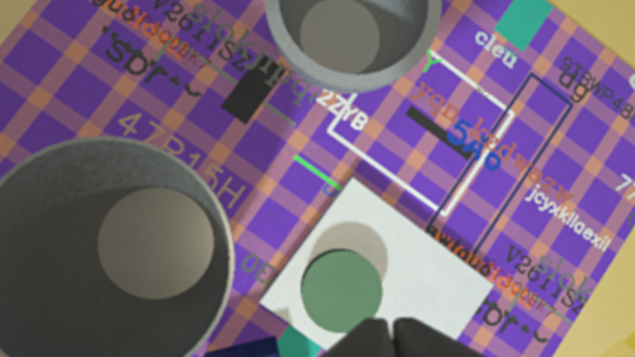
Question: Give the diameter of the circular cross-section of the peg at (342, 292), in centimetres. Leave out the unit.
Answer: 3.1

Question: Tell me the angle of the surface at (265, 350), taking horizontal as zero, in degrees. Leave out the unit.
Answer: 89

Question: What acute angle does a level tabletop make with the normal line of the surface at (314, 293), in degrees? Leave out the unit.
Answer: 90

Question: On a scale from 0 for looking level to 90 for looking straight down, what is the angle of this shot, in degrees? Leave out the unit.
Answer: 86

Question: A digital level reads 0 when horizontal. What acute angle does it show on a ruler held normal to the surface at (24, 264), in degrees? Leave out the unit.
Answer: 9

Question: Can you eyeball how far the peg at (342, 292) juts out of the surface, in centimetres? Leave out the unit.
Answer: 1.3

